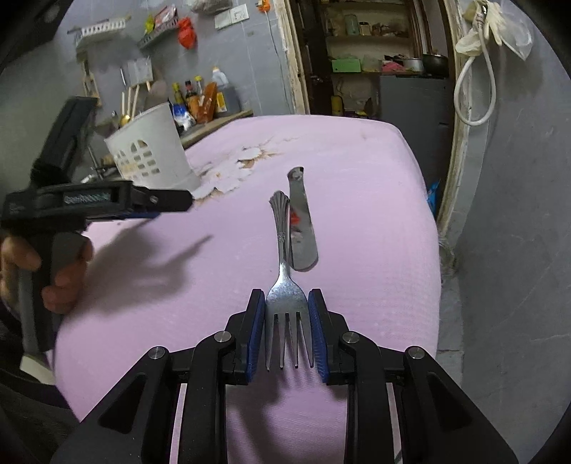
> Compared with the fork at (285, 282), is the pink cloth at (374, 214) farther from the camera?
Yes
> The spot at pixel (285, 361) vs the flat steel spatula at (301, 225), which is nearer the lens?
spot at pixel (285, 361)
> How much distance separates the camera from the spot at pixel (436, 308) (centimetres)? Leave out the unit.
11.2
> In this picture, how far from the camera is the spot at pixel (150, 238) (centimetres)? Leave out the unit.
20.8
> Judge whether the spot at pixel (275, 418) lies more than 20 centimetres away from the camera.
No
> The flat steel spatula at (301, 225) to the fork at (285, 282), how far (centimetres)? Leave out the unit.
5.7
